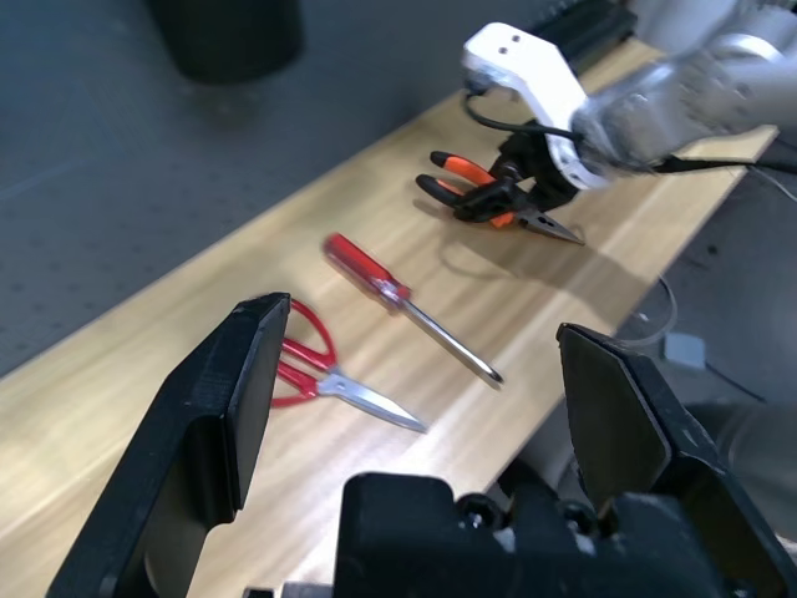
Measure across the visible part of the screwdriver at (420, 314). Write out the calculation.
Physical span ≈ 18.4 cm
Edge pixels: (326, 241), (503, 380)
Span in pixels = √((503 - 326)² + (380 - 241)²) = 225 px
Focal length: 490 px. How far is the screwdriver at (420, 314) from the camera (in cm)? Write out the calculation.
Distance from the camera = focal length × physical span / span in pixels = 490 × 18.4 / 225 = 40.1 cm
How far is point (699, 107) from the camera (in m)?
0.269
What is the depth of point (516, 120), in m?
0.511
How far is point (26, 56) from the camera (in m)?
0.235
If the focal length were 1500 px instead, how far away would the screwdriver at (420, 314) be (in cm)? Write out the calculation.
Distance from the camera = focal length × physical span / span in pixels = 1500 × 18.4 / 225 = 122.7 cm
